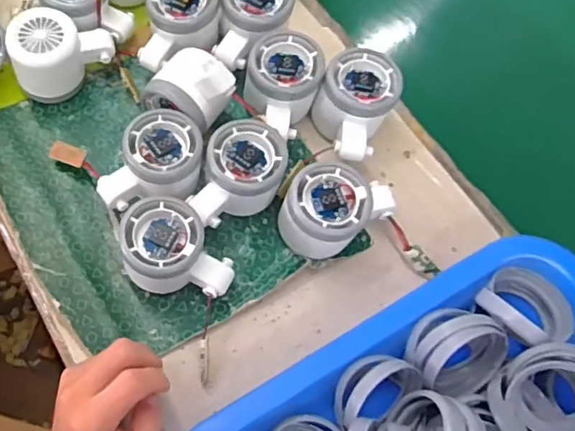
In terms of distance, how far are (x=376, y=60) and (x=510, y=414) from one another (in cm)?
27.3

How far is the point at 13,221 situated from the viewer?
398 millimetres

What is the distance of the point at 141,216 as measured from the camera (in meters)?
0.37

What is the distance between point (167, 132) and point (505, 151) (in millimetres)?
897

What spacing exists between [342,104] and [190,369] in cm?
23.1

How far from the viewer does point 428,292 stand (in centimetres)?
40.9

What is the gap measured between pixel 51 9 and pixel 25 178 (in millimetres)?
136

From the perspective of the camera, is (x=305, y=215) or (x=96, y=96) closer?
(x=305, y=215)

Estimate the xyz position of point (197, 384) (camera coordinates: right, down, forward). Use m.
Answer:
(-0.065, 0.120, 0.380)

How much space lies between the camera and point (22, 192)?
16.23 inches

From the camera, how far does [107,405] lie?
298 millimetres

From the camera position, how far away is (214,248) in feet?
1.41

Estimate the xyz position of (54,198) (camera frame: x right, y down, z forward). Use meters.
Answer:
(-0.186, -0.014, 0.418)

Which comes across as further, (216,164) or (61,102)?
(61,102)

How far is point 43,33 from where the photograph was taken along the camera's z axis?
41.7 cm

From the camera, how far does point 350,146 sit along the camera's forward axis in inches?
17.70

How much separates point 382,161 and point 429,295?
0.13m

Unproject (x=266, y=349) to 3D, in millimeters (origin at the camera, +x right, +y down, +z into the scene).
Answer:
(-18, 97, 401)

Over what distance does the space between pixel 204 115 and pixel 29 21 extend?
15.9 centimetres

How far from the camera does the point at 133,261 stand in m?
0.36

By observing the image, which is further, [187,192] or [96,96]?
[96,96]
